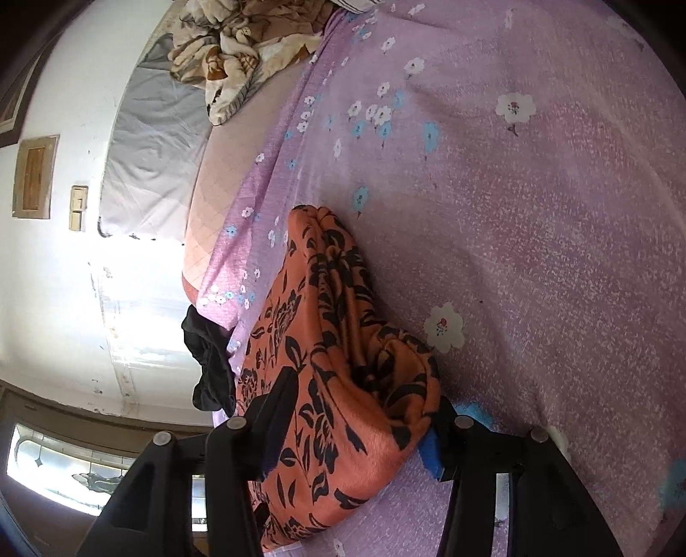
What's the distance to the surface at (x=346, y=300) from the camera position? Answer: 14.0 cm.
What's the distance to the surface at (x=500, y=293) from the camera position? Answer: 8.5 cm.
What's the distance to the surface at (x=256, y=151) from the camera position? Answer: 45.4 cm.
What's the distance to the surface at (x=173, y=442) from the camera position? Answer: 6.3 cm.
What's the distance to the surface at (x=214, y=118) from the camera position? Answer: 42.5 cm.
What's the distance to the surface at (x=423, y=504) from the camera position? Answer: 9.6 cm.
